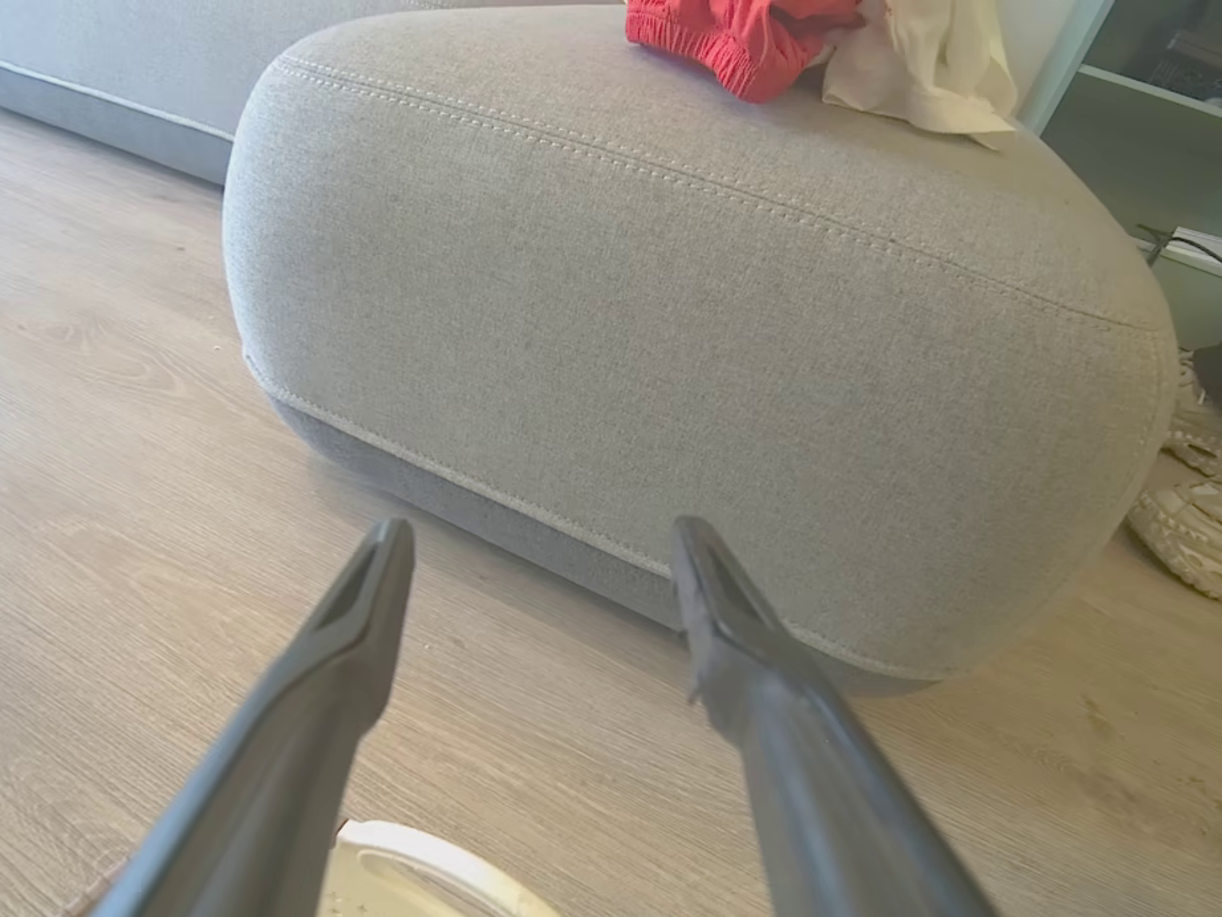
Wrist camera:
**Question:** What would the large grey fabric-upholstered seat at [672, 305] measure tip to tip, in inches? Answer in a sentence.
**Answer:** The longest visible dimension of the large grey fabric-upholstered seat at [672, 305] is 21.2 in.

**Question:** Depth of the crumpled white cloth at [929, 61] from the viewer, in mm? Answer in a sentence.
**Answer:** The camera sees the crumpled white cloth at [929, 61] at a depth of 335 mm.

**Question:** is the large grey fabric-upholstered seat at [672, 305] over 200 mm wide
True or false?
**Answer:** true

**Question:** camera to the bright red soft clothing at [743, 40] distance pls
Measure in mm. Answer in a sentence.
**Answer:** The bright red soft clothing at [743, 40] is at a depth of 319 mm.

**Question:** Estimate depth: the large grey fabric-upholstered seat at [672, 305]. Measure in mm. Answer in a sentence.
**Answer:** Along the camera's viewing axis, the large grey fabric-upholstered seat at [672, 305] is 322 mm out.

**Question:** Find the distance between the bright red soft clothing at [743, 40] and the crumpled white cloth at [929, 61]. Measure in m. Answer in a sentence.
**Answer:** The actual distance between the bright red soft clothing at [743, 40] and the crumpled white cloth at [929, 61] is close to 0.106 m.

